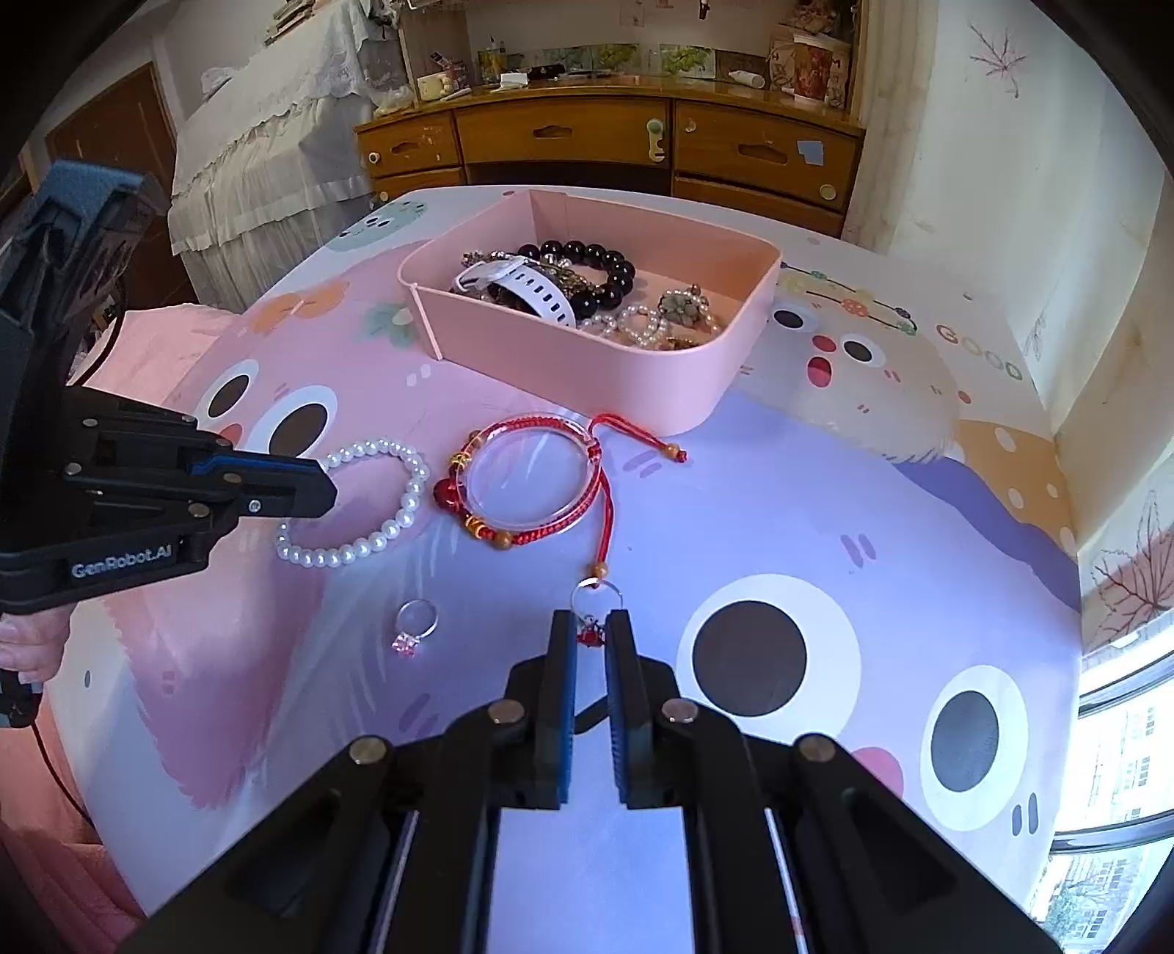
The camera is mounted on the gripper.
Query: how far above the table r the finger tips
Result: 1.7 centimetres
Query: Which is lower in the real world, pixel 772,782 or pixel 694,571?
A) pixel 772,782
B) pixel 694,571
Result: B)
